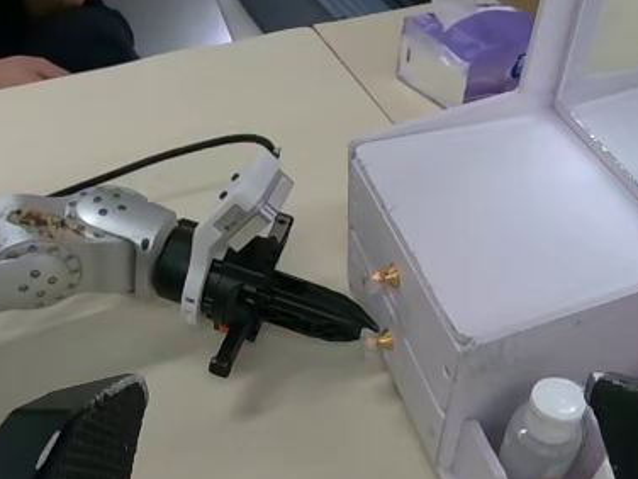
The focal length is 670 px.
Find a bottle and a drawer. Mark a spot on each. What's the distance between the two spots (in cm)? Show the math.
Bottle: at (542, 440), depth ≈ 28.9 cm
Drawer: at (421, 321), depth ≈ 32.4 cm
Offset in the image plane ≈ 7.0 cm
Depth offset = 32.4 - 28.9 = 3.5 cm
Straight-line distance = sqrt(offset in the image plane^2 + depth offset^2) = sqrt(7.0^2 + 3.5^2) = 7.8 cm
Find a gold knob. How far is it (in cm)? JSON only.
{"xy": [384, 277], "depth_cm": 35.4}
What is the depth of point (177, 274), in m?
0.391
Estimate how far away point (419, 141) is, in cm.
38.0
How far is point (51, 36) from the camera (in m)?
0.947
